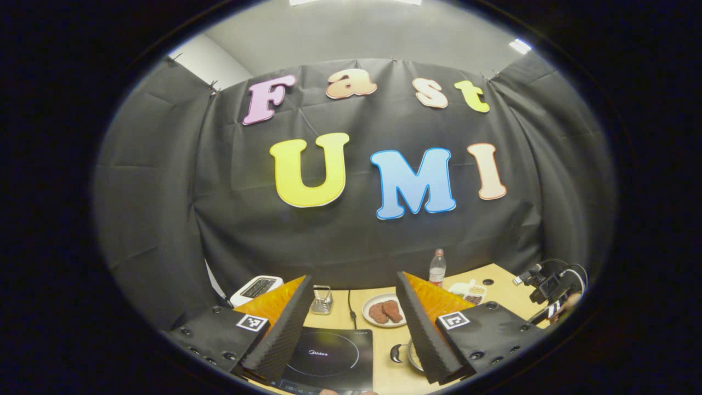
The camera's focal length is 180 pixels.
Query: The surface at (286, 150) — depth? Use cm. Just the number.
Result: 68.9
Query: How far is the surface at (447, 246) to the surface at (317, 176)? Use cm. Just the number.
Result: 68.0
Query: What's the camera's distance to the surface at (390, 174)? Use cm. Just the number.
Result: 68.3
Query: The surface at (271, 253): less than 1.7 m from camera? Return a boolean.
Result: true
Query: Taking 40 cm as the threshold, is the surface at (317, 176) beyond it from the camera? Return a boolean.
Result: true
